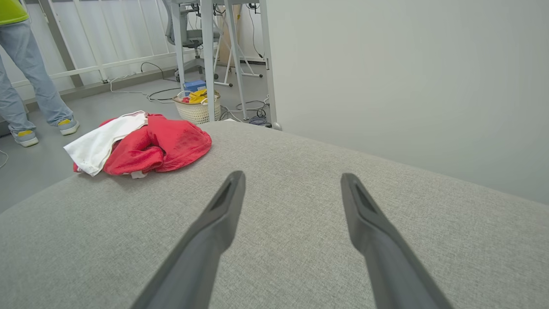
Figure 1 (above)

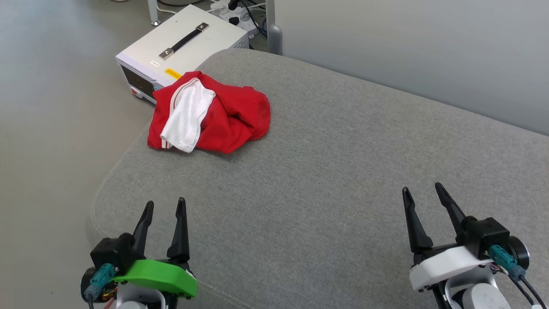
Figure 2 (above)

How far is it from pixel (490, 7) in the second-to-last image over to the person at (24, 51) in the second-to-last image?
245.8 centimetres.

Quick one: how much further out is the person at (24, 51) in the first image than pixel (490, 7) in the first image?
125.5 centimetres.

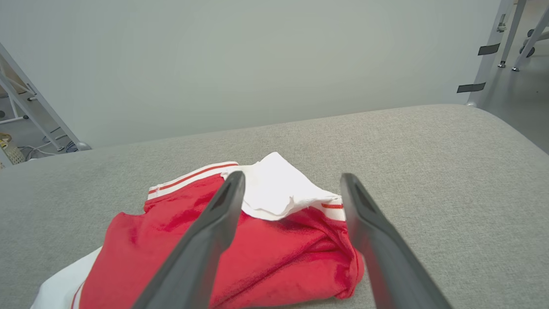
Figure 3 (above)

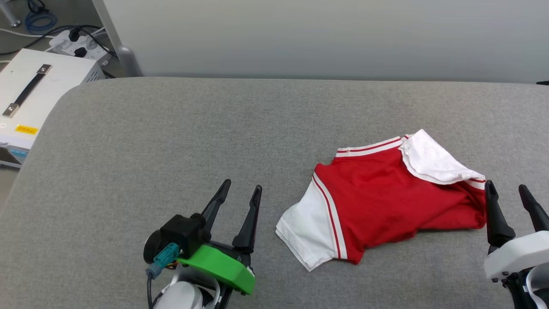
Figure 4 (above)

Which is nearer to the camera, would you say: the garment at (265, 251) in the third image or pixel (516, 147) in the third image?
The garment at (265, 251) in the third image.

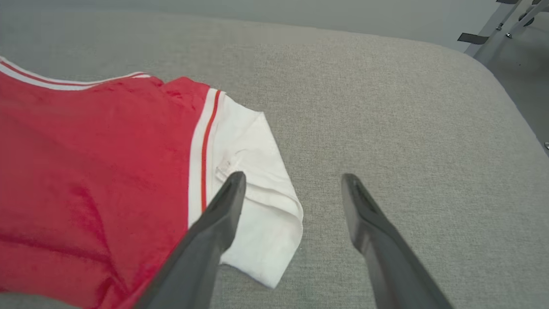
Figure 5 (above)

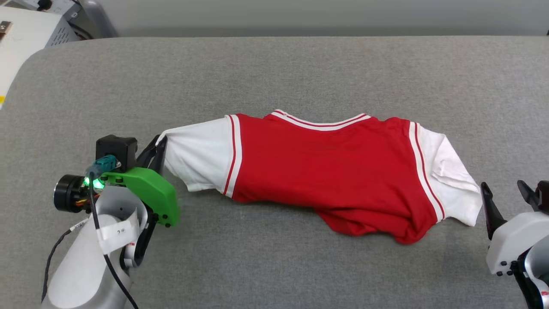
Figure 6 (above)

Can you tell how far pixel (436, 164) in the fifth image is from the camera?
22.2 centimetres.

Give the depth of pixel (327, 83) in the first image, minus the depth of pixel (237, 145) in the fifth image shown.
43.0 centimetres.

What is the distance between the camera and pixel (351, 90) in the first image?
60.0 centimetres.

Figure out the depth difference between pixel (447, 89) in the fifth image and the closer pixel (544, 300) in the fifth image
12.2 centimetres.

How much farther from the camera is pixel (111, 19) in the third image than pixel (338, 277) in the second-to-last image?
37.7 centimetres.

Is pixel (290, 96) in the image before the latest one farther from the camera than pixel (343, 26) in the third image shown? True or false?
False.

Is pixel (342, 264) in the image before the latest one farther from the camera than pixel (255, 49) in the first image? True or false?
False.

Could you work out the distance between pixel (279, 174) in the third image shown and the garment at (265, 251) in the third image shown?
9.7 centimetres.

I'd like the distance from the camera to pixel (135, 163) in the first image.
35.5 centimetres.

